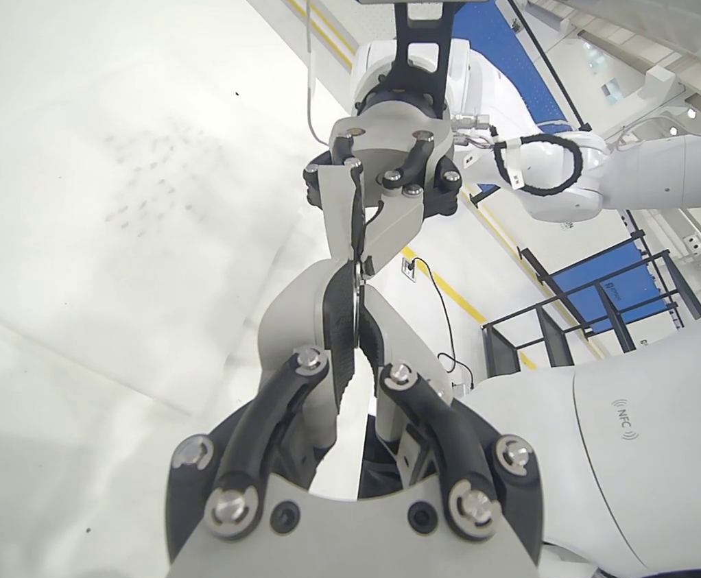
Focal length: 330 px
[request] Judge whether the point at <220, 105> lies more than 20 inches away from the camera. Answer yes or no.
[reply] no
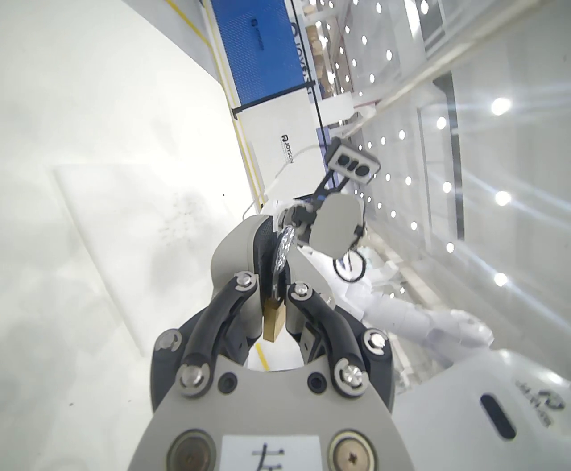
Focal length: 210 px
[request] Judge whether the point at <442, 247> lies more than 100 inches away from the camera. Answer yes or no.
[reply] yes
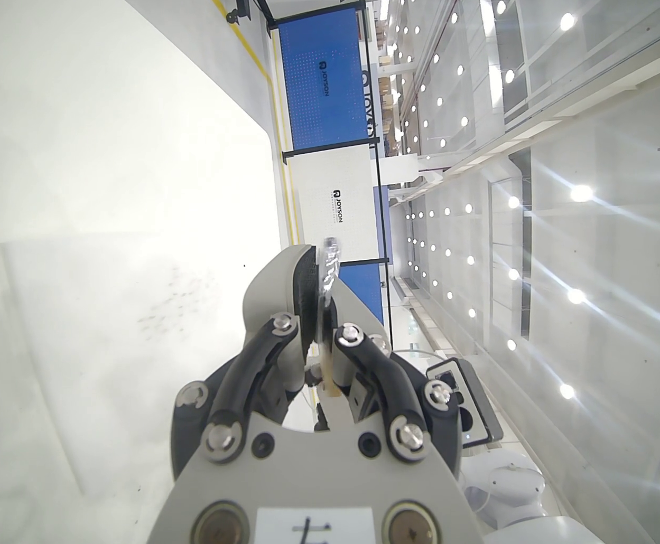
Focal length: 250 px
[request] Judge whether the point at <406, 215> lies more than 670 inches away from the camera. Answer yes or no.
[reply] no
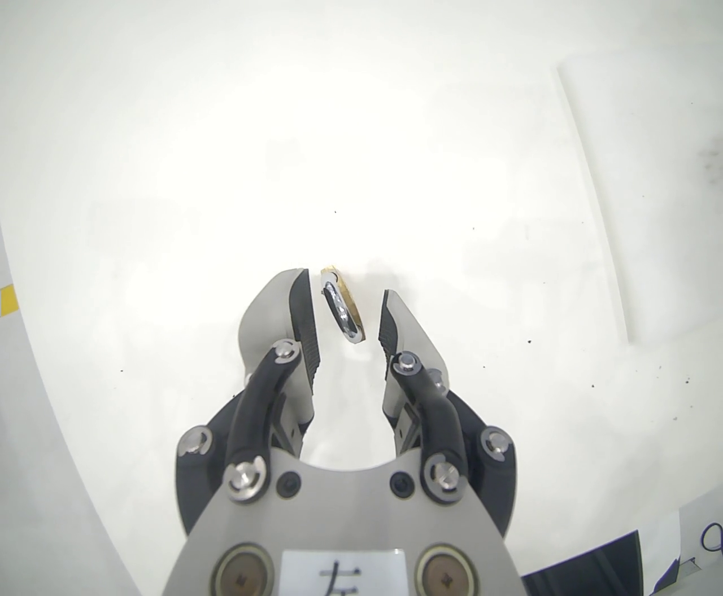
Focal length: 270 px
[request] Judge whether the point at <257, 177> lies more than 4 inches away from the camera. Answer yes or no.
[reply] yes
